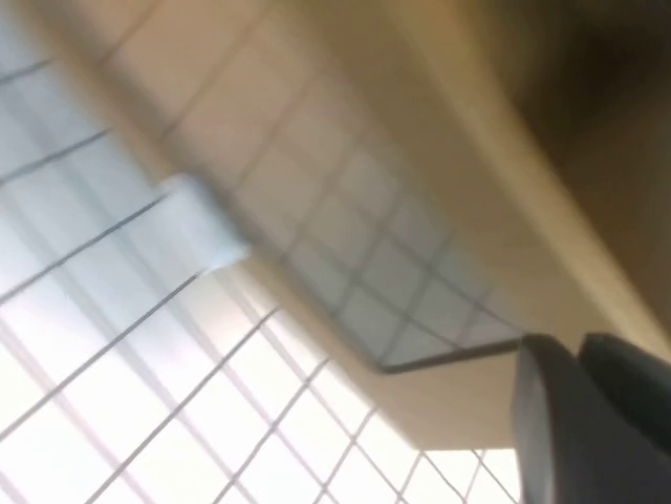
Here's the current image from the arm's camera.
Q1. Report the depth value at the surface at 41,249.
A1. roughly 324 millimeters

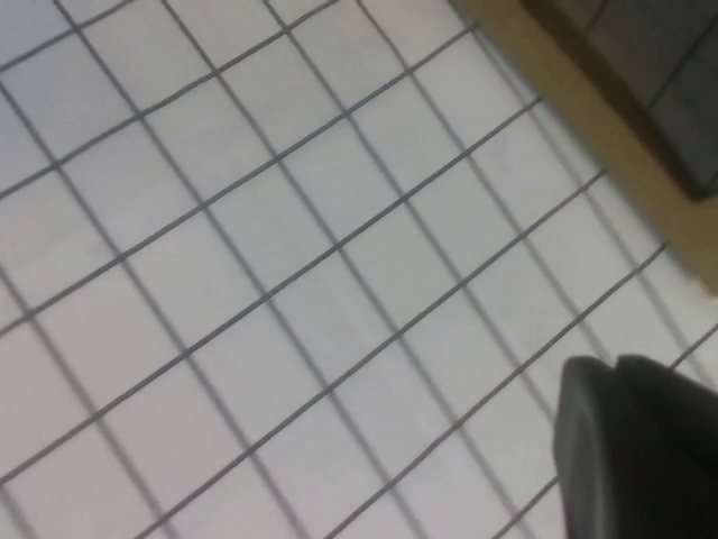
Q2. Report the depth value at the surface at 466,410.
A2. roughly 310 millimeters

